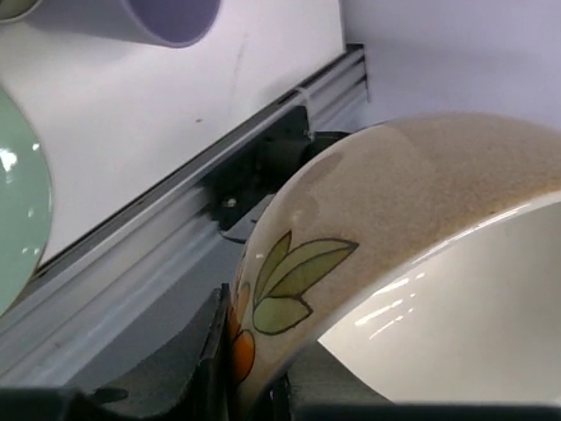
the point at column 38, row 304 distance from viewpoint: 38.2 cm
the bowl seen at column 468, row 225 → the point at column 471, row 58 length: 69.3 cm
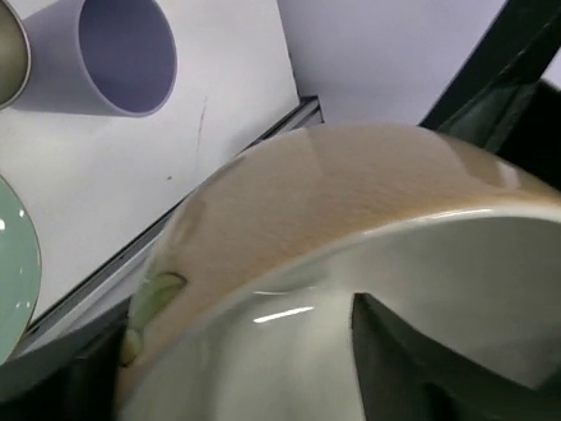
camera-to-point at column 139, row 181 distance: 50.9 cm
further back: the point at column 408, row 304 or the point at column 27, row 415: The point at column 408, row 304
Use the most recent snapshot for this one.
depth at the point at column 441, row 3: 67.6 cm
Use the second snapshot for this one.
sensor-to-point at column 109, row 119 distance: 47.4 cm
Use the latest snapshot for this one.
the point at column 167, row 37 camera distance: 36.3 cm
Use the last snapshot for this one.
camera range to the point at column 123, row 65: 38.7 cm
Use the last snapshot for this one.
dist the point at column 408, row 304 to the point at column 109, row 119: 39.4 cm
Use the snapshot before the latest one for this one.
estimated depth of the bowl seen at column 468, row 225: 7.5 cm
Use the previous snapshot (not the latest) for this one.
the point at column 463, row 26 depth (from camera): 67.8 cm
